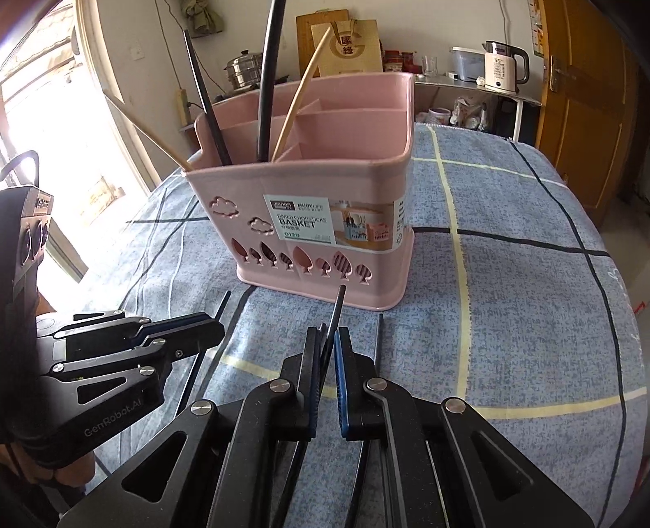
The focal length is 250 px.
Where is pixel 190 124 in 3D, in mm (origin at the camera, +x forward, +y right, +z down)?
(1134, -762, -802)

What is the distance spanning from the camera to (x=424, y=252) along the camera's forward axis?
0.20m

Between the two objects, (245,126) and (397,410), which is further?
(245,126)

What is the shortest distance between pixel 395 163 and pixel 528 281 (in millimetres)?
158

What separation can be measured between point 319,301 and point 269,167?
0.10 metres

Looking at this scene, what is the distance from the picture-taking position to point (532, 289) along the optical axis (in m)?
0.15

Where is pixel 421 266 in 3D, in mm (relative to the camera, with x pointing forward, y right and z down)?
(191, 77, 1)

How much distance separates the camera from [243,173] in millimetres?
124

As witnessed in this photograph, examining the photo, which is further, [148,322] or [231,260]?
[231,260]

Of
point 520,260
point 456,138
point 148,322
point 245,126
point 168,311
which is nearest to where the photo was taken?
point 148,322

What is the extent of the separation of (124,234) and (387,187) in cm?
44.3

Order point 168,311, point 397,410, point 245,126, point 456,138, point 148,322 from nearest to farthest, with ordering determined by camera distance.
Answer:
1. point 397,410
2. point 148,322
3. point 245,126
4. point 168,311
5. point 456,138

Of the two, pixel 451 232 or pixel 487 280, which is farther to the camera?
pixel 451 232

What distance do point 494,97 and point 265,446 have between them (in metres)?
1.59

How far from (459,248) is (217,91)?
1784 millimetres

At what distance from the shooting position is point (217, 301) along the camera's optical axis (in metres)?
0.20

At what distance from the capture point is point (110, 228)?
2.07 m

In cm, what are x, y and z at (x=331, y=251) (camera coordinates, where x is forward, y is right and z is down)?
(15.1, 0.4, -0.8)

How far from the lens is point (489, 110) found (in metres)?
0.97

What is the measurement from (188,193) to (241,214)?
0.944 ft

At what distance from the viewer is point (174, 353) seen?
11.5 centimetres

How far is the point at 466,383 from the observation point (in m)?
0.12

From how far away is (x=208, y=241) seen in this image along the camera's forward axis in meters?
0.26
